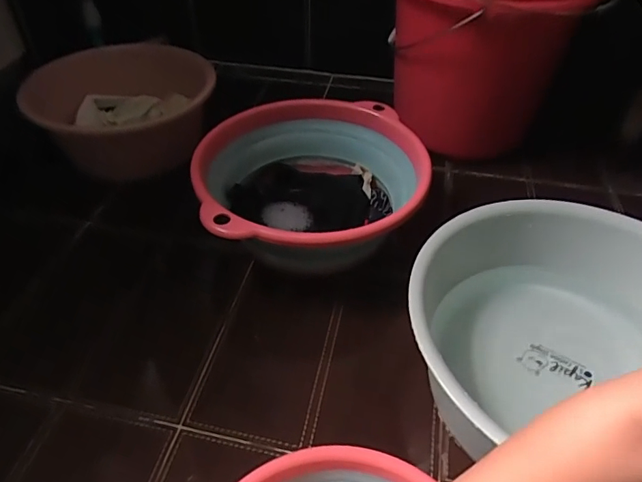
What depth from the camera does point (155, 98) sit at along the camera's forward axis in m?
1.037

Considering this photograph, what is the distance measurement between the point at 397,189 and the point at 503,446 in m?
0.504

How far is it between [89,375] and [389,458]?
28.99 inches

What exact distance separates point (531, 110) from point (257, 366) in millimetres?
770

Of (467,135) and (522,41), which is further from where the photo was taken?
(467,135)

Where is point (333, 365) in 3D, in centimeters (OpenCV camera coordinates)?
(1.9, 19.4, 73.6)

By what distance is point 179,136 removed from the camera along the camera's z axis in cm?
86.0

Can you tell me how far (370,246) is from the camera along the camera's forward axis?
71.7cm

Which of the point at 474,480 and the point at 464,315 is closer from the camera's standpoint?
the point at 474,480

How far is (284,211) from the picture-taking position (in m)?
0.785

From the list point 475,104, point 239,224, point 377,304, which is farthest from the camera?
point 475,104

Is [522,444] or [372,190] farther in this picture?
[372,190]

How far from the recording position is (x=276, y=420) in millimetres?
773

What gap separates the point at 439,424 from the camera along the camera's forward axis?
573mm

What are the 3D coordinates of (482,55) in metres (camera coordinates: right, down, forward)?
(0.286, -0.329, 0.839)

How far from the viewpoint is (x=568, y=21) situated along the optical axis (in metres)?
0.763

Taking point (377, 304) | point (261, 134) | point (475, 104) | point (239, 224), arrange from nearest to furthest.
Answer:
1. point (239, 224)
2. point (377, 304)
3. point (261, 134)
4. point (475, 104)

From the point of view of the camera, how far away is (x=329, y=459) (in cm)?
43.7

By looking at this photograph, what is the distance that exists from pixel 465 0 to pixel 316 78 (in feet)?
1.804

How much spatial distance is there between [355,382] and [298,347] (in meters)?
0.105

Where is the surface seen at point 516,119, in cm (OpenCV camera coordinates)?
(42.6, -26.3, 102.9)

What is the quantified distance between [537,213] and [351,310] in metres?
0.301

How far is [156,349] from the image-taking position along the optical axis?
0.976 metres
